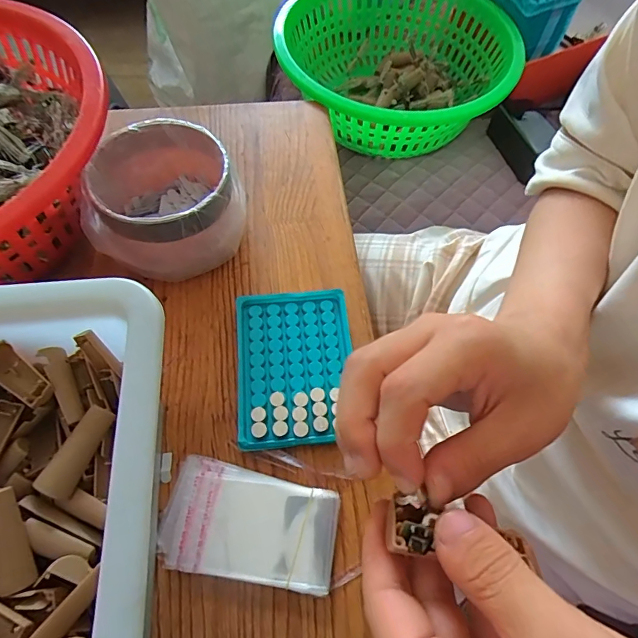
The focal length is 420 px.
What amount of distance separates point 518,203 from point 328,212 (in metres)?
0.282

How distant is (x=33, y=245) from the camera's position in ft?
1.085

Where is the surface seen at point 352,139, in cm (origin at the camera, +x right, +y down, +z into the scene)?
(4.5, -24.4, 57.7)

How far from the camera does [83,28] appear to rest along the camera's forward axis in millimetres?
1298

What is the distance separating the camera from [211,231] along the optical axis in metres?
0.356

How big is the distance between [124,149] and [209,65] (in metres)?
0.454

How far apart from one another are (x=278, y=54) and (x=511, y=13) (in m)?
0.337

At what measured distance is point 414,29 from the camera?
67.9cm

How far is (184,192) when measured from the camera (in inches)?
15.96

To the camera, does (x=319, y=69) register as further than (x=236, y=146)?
Yes

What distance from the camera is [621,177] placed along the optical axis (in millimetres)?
266

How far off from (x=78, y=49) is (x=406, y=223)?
1.282 feet

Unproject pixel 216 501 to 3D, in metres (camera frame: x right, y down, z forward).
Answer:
(-0.073, 0.129, 0.300)

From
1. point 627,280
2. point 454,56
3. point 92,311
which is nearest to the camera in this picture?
point 627,280

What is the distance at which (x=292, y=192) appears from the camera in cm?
44.7

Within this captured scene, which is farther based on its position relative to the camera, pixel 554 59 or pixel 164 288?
pixel 554 59

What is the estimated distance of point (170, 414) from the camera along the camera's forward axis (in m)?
0.335

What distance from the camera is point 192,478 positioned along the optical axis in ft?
1.008

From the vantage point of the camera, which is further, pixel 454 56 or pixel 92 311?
pixel 454 56

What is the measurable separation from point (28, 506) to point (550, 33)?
807mm

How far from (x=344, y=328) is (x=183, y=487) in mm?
175

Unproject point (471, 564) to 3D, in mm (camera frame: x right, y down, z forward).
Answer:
(46, 74, 127)

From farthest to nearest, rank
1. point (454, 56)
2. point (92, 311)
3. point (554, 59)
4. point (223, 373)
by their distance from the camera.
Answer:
point (454, 56) > point (554, 59) > point (223, 373) > point (92, 311)
